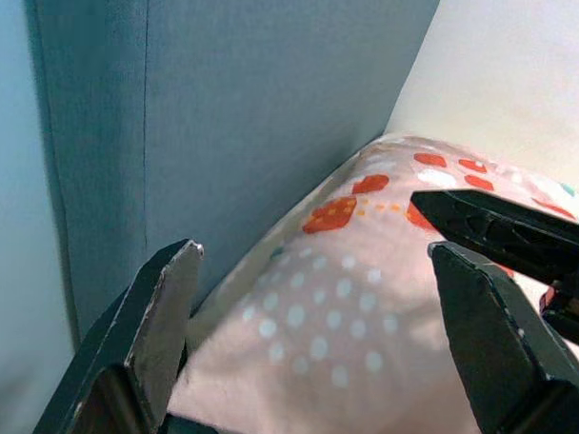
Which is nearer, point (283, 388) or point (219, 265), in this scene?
point (283, 388)

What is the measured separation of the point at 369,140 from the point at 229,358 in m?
0.655

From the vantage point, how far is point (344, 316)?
30.0 cm

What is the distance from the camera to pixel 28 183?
0.999ft

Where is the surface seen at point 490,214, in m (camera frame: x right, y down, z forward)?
(0.082, -0.001, 0.157)

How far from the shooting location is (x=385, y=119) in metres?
0.956

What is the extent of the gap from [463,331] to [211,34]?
0.235 m

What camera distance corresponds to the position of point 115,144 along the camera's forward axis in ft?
0.876

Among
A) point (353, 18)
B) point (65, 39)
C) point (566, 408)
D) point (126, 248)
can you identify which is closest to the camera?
point (566, 408)

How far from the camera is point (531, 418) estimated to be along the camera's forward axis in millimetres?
70

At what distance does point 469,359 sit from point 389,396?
0.756 feet

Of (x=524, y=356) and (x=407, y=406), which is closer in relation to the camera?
(x=524, y=356)

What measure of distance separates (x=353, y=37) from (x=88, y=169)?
1.115ft

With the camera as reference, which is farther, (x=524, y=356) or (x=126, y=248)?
(x=126, y=248)

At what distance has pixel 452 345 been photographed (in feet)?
0.314

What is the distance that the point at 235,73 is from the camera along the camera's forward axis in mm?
293

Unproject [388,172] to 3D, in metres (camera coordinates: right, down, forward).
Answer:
(0.119, -0.054, 0.466)

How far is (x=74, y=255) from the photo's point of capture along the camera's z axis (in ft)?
1.218

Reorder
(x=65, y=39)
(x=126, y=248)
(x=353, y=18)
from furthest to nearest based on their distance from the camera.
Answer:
(x=353, y=18), (x=126, y=248), (x=65, y=39)

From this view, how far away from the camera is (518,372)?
7.1 cm

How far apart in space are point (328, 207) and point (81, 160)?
238mm

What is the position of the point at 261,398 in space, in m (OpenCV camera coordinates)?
(-0.022, 0.143, 0.305)

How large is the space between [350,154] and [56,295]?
1.810 ft
